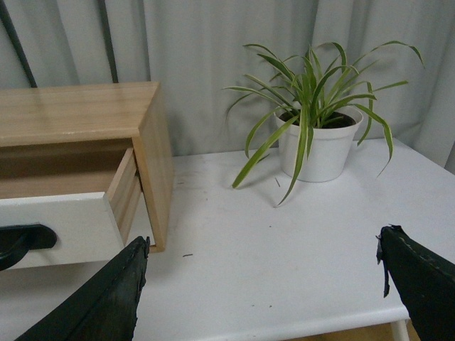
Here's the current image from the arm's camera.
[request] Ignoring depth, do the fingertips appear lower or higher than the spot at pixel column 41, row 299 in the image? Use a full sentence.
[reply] The fingertips are higher in the image.
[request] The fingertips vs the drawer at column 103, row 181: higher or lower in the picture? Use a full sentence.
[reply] In the picture, the fingertips appear lower than the drawer at column 103, row 181.
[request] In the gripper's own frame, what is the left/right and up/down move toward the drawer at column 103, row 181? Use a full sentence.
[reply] Aligning the claw with the drawer at column 103, row 181 in the tool frame takes 6.9 in to the left and 5.0 in down.
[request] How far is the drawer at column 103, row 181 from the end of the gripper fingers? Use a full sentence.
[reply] Measured at the fingertips, my distance to the drawer is 12.8 in.
